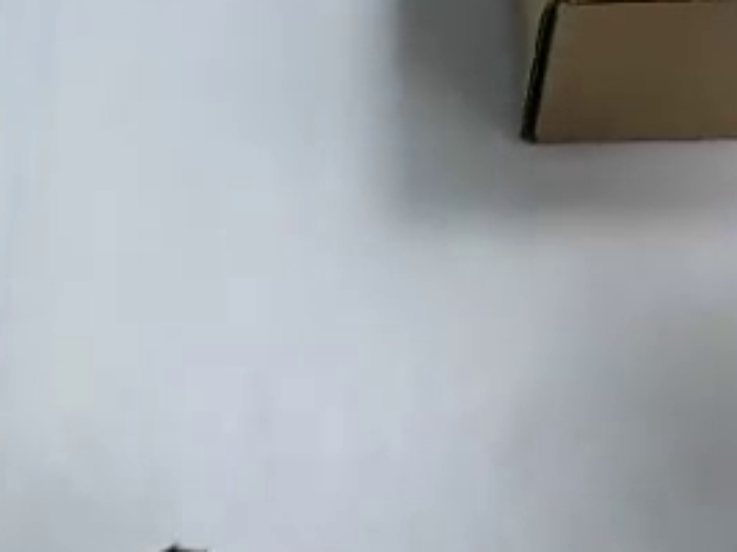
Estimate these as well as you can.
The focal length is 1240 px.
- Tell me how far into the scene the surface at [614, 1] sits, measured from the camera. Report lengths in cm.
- 26.1 centimetres.
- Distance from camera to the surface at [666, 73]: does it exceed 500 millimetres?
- No.
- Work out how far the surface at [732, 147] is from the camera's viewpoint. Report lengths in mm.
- 303 millimetres.
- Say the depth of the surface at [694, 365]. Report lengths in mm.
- 277 millimetres.
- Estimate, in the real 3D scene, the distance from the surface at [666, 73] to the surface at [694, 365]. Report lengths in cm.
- 6.3 centimetres.
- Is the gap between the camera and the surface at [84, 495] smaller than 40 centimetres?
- Yes.
